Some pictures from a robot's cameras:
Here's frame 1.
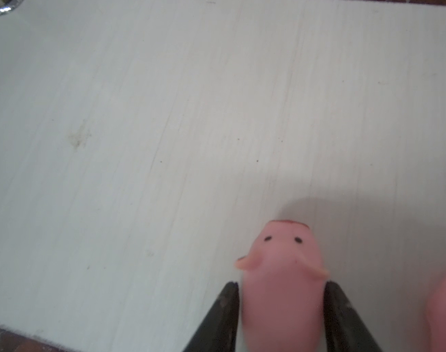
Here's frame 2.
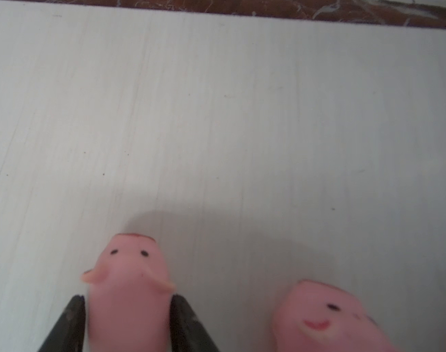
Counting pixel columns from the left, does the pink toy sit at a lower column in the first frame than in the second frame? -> no
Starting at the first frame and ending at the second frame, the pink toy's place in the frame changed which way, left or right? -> left
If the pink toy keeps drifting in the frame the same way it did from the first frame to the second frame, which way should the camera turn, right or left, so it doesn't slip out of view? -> left
